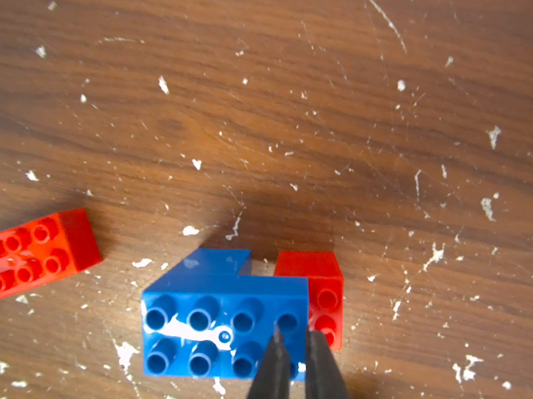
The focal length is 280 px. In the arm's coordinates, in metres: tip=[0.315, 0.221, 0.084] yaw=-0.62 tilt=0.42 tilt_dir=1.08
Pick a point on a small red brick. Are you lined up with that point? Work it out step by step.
Small red brick: pixel (324, 286)
Going straight down, the gripper lands at: (294, 282)
Gap right in the image: about 0.014 m
Gap up in the image: about 0.013 m
Image right, in the arm's axes = (cos(yaw), sin(yaw)) = (cos(-0.62), sin(-0.62)) = (0.814, -0.581)
Image up, in the arm's axes = (-sin(yaw), cos(yaw)) = (0.581, 0.814)
Move = gap right * image right + gap up * image up = 0.014 * (0.814, -0.581) + 0.013 * (0.581, 0.814) = (0.019, 0.002) m
New position = tip + move = (0.315, 0.221) + (0.019, 0.002) = (0.334, 0.223) m
Length of the move = sqrt(0.019^2 + 0.002^2) = 0.019 m
Lined up (within 0.02 m)? 0.019 < 0.02, so yes
